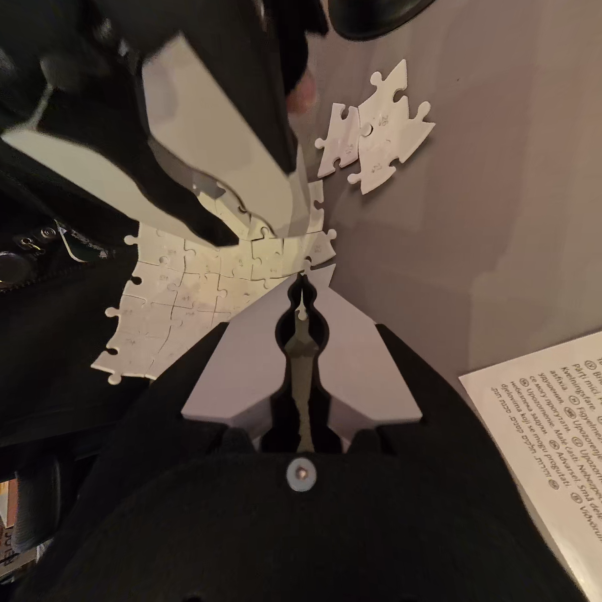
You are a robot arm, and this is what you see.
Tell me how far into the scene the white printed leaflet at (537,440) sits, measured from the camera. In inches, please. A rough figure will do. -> 4 inches
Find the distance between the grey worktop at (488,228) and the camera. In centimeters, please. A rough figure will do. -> 10 centimeters
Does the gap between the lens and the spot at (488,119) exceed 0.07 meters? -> yes
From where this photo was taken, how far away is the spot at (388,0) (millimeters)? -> 126 millimeters
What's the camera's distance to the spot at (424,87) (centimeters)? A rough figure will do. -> 12 centimeters
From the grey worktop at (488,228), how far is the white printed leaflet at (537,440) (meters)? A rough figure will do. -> 0.08 meters
